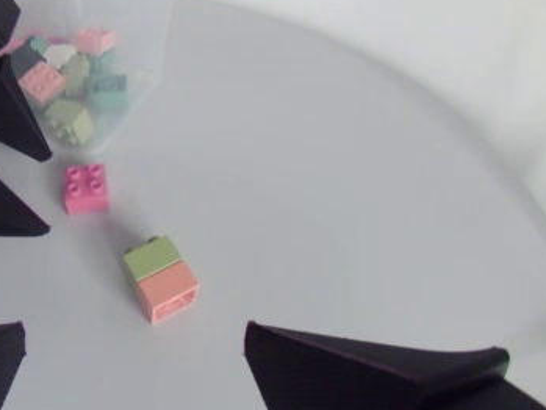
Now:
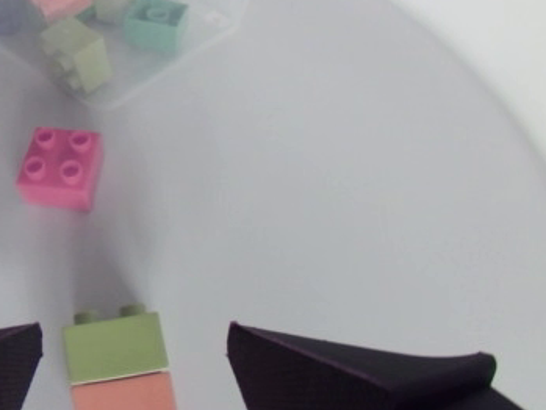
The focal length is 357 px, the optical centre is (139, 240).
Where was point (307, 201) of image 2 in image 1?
[232, 171]
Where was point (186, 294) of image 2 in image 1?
[179, 237]
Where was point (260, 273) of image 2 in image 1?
[217, 215]
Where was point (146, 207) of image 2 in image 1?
[141, 199]
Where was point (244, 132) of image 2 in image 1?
[183, 144]
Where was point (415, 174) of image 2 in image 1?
[302, 135]
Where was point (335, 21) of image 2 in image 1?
[226, 50]
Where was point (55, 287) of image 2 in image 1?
[104, 254]
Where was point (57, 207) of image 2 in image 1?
[89, 212]
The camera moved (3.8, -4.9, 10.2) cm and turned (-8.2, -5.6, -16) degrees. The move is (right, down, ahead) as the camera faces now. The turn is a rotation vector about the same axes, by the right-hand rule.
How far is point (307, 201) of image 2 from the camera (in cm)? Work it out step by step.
Same point in image 1: (232, 171)
Lens distortion: too large to triangulate
Depth ~ 16.4 cm
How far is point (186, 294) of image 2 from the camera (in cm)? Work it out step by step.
Same point in image 1: (179, 237)
Lens distortion: small
With the camera's turn undone = (179, 237) rotated by (8.2, 5.6, 16) degrees = (221, 202)
Shift in y = 202 - 294 = -92 px
Pixels from centre = 202 - 240 = -38 px
Depth = (focal length * move down - pixels from centre * move ahead) / shift = (357 * (-4.9) - (-38) * 10.2) / (-92) = (-1749.3 - (-387.6)) / (-92) = -1361.7 / (-92) = 14.8 cm
